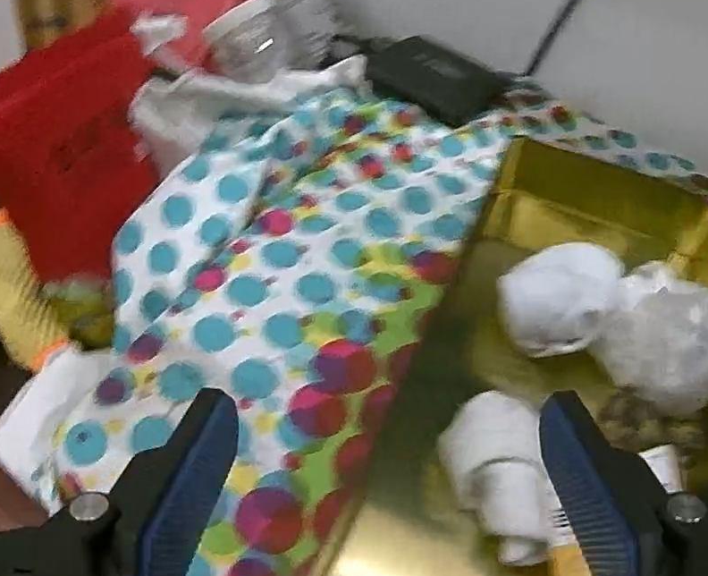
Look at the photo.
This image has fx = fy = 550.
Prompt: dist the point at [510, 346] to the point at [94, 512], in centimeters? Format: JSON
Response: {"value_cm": 24.8}

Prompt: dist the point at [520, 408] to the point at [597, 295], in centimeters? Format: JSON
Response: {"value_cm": 7.1}

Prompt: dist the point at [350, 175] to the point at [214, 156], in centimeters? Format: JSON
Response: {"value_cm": 9.9}

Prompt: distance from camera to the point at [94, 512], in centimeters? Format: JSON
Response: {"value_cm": 7.4}

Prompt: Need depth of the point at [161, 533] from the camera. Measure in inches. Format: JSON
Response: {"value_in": 3.0}

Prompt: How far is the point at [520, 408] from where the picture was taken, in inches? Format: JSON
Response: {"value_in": 8.9}

